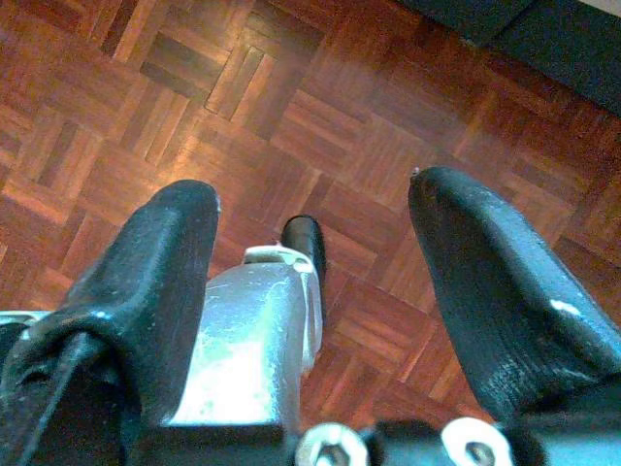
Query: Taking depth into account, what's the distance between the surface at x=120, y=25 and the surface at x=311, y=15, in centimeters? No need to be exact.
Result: 32 centimeters
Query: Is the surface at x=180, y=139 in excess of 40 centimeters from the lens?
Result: Yes
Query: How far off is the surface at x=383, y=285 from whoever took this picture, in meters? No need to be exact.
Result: 0.67 meters
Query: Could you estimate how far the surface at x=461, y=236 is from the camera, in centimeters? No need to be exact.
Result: 7 centimeters
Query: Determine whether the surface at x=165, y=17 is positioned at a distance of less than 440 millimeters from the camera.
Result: No
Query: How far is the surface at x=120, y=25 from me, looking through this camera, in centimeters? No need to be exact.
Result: 66 centimeters
